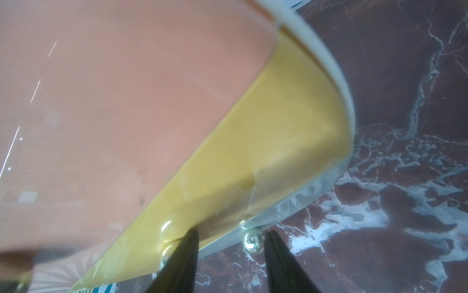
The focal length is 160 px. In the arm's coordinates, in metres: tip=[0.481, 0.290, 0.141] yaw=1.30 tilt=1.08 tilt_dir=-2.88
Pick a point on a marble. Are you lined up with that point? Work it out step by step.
Marble: pixel (379, 236)
Going straight down, the gripper lands at: (308, 230)
Error right in the picture ≈ 0.059 m
Error up in the picture ≈ -0.002 m
Picture right, in the arm's axes = (cos(yaw), sin(yaw)) = (cos(1.30), sin(1.30)) = (0.267, 0.964)
Picture up, in the arm's axes = (-sin(yaw), cos(yaw)) = (-0.964, 0.267)
Move = error right · picture right + error up · picture up = 0.059 · (0.267, 0.964) + (-0.002) · (-0.964, 0.267) = (0.018, 0.056) m
Goal = tip + move = (0.481, 0.290) + (0.018, 0.056) = (0.499, 0.346) m
Length of the move = √(0.018² + 0.056²) = 0.059 m
Lined up (within 0.02 m)? 0.059 ≥ 0.02, so no
